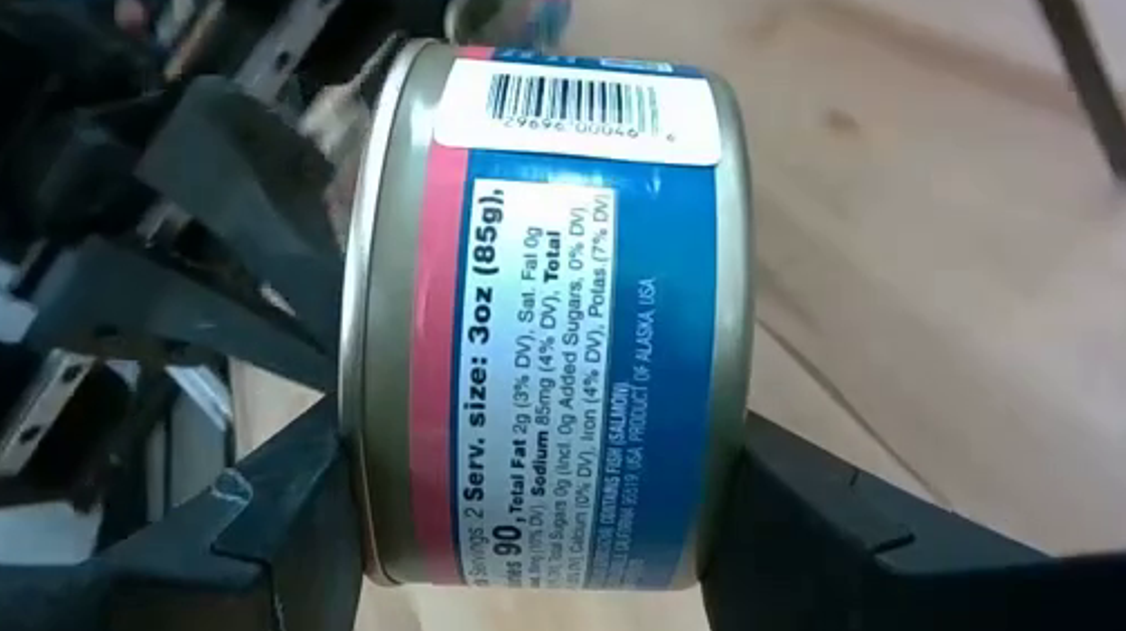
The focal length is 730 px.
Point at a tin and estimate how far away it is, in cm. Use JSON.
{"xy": [545, 352], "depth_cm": 8.0}
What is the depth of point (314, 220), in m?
0.186
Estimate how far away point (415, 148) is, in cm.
8.5
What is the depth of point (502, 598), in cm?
33.3
